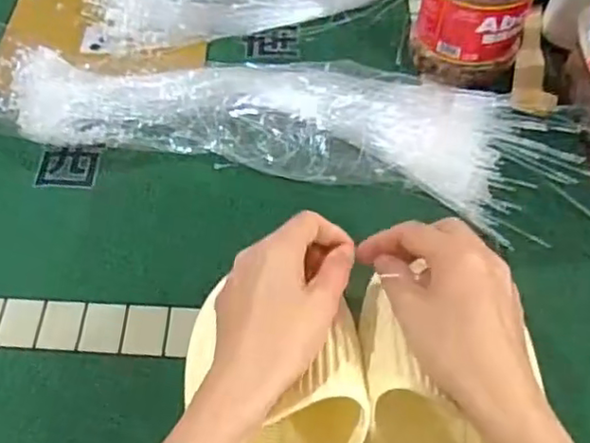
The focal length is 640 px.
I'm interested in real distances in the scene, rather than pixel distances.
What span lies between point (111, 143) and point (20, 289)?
14.4cm

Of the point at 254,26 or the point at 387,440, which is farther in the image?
the point at 254,26

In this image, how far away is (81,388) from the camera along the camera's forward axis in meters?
0.410

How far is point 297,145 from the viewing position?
0.546 metres

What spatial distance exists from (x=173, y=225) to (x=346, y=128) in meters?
0.164

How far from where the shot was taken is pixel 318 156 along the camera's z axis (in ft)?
1.772

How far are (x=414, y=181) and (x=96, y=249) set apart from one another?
263mm

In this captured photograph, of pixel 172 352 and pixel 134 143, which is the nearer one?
pixel 172 352

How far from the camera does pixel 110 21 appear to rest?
0.637 metres

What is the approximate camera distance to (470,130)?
53.4 centimetres

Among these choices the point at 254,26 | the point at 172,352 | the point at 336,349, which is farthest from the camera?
the point at 254,26

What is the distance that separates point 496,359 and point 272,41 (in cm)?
42.7

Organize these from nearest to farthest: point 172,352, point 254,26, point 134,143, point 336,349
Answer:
point 336,349 → point 172,352 → point 134,143 → point 254,26

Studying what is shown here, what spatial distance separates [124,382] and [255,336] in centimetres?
13.2

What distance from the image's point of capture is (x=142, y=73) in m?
0.566

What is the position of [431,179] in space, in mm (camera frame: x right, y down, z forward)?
(102, -31, 521)

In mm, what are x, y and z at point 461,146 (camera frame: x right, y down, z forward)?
(126, -58, 530)

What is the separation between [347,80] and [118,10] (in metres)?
0.250

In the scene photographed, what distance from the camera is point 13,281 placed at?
0.490m

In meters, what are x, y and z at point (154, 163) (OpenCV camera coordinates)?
(-0.123, -0.049, 0.542)

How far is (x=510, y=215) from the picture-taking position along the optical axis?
0.513 metres

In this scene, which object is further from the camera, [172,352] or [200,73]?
[200,73]

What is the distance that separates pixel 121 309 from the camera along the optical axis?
45.1cm
